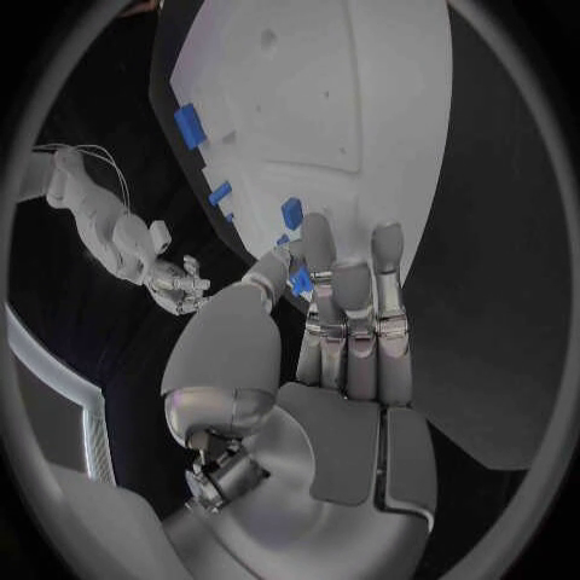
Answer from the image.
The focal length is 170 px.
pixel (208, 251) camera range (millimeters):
1052
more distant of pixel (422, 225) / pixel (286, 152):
pixel (286, 152)
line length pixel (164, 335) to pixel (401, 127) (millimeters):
1208
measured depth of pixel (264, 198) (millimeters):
204
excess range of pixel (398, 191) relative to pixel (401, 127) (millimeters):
25
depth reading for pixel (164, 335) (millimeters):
847
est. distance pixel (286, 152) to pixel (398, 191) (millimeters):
95
